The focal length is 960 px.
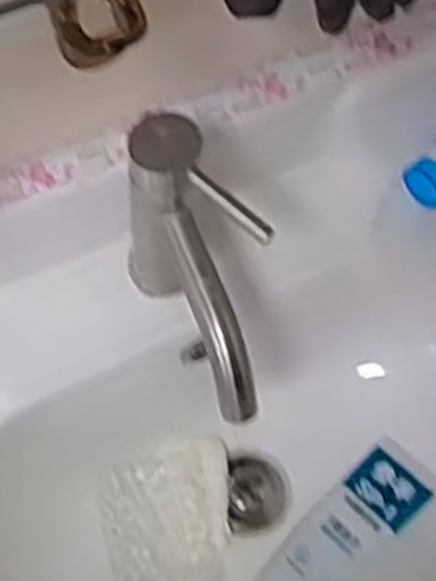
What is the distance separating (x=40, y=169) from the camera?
25.57 inches

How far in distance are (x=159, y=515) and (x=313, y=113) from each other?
0.34 meters

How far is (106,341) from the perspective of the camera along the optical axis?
2.551ft

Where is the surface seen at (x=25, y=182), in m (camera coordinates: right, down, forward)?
(-0.131, -0.073, 0.648)

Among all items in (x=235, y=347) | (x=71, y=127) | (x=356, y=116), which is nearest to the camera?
(x=235, y=347)

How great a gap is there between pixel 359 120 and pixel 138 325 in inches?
9.54

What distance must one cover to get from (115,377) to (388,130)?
0.29 m

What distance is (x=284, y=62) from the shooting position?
687 millimetres

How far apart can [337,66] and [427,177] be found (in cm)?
10.9

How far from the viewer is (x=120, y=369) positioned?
785 millimetres

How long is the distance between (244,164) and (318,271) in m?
0.11

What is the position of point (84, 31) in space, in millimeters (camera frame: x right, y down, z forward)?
(-52, -101, 366)

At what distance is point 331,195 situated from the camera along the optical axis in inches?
29.17

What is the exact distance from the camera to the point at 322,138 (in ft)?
2.37

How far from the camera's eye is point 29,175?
64.7 cm

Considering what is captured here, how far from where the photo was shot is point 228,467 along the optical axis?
0.79 m

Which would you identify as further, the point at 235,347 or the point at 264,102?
the point at 264,102

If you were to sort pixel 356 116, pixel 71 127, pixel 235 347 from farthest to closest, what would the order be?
pixel 356 116, pixel 71 127, pixel 235 347

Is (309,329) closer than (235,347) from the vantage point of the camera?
No

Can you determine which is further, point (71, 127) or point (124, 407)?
point (124, 407)

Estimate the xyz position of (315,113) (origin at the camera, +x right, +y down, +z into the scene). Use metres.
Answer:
(0.072, -0.131, 0.712)

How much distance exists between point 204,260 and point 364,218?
8.06 inches

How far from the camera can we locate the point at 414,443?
0.78m
